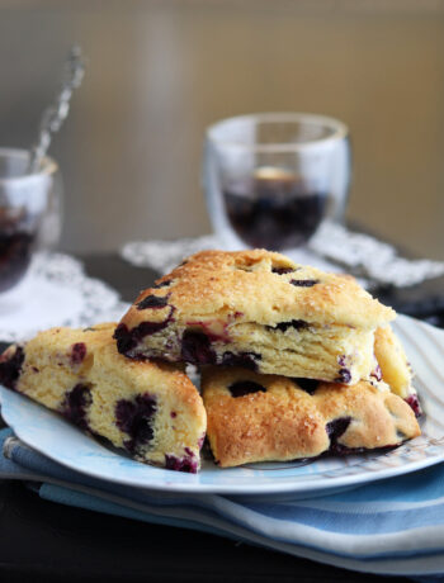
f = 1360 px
How far does the camera sit from the glass rim near 280,118?
=> 73.5 cm
The glass rim near 280,118 length?
=> 7.5 cm
